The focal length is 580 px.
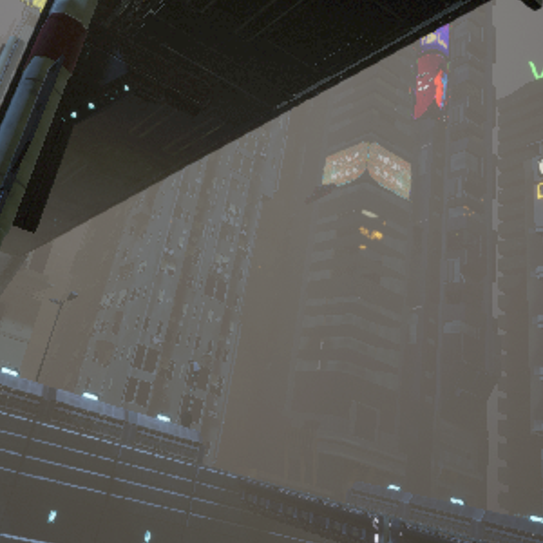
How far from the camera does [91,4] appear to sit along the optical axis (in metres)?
10.7

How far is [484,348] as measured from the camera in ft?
261

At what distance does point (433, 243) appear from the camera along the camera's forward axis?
3256 inches

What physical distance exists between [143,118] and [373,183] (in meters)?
68.9

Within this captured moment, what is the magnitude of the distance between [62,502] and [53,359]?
34445mm

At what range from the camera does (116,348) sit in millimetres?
58089

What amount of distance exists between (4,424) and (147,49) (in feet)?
94.7

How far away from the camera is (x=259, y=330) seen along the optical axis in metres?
80.5

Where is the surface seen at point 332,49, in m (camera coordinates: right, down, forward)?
(1.23, -4.60, 11.79)

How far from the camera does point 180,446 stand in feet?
138

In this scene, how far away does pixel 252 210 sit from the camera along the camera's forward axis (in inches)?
2689

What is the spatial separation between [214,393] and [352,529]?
28149 mm

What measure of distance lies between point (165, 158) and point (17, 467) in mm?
25276

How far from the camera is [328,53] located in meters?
11.9

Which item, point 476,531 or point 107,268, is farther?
point 107,268

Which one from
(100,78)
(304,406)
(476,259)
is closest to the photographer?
(100,78)

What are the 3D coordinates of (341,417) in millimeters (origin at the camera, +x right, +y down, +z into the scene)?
(6978, 15598, 71407)

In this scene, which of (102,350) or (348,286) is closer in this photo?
(102,350)

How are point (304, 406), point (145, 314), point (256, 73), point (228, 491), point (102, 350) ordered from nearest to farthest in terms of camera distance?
point (256, 73), point (228, 491), point (145, 314), point (102, 350), point (304, 406)

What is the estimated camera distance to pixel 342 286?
7761cm

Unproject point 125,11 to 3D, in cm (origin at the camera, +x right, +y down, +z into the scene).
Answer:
(-321, -578, 1182)

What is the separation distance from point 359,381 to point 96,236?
35.8 m

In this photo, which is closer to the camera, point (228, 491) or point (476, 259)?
point (228, 491)
